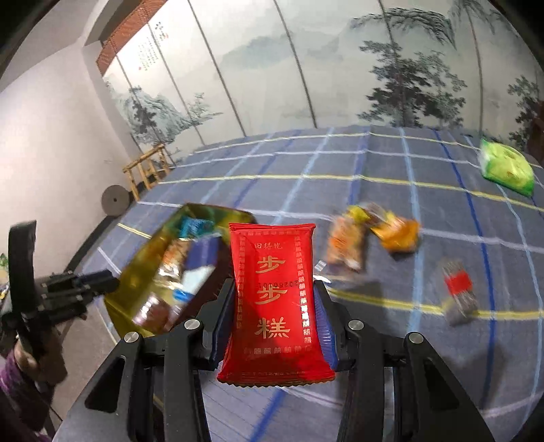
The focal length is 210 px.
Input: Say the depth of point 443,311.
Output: About 14.9 cm.
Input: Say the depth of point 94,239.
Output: About 228.5 cm.
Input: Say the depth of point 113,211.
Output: About 246.8 cm.
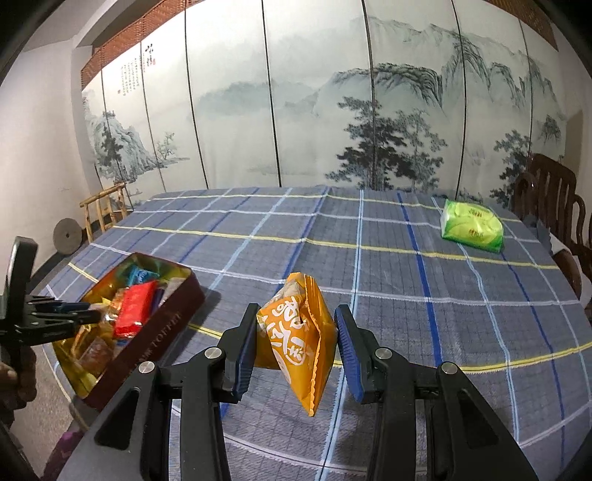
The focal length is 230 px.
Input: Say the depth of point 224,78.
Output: About 92.3 cm.
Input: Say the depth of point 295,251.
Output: About 39.0 cm.
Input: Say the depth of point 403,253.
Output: About 36.1 cm.
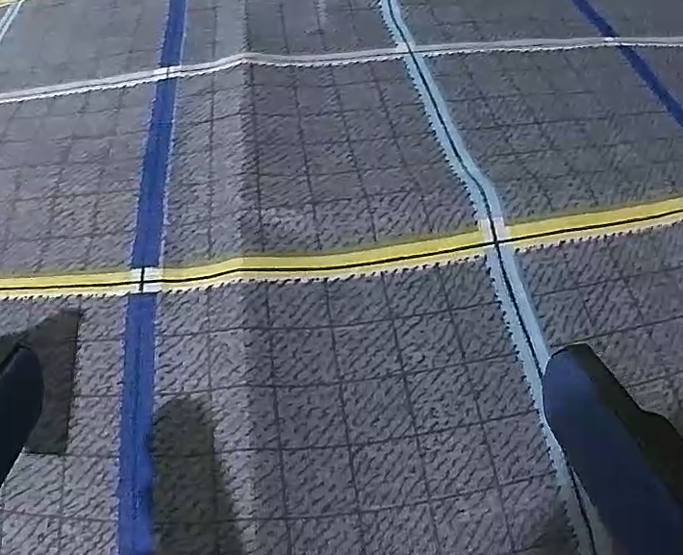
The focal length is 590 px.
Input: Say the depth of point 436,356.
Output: About 15.4 cm.
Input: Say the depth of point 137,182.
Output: About 19.4 cm.
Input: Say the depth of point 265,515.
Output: About 12.9 cm.
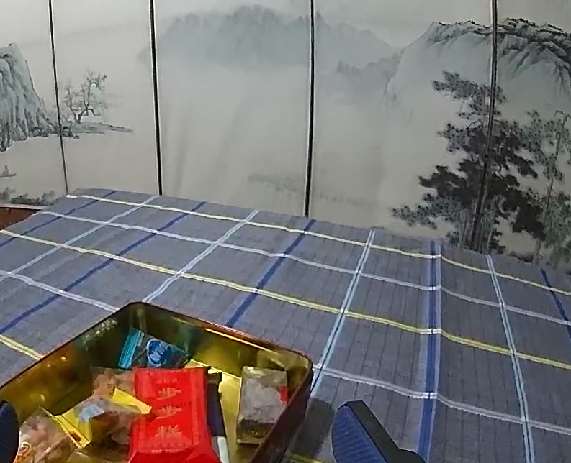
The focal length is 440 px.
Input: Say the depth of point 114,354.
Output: About 35.9 cm.
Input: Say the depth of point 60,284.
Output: About 49.3 cm.
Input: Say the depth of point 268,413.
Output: About 29.7 cm.
